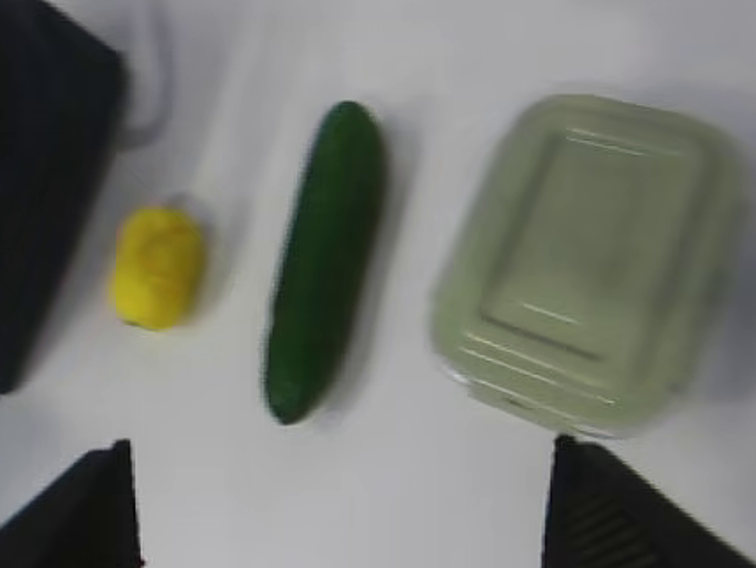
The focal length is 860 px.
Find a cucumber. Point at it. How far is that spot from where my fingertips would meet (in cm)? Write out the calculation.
Where the fingertips would meet: at (336, 502), depth ≈ 12.1 cm
Cucumber: at (326, 255), depth ≈ 41.9 cm
Ahead = object depth − fingertip depth = 41.9 − 12.1 = 29.8 cm
Right of the fingertips ≈ -0.8 cm
Down from the fingertips ≈ -5.7 cm
Distance = √(ahead² + right² + down²) = √(29.8² + (-0.8)² + (-5.7)²) = 30.4 cm
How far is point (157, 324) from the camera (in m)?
0.450
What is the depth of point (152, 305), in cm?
44.3
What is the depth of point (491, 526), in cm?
38.1
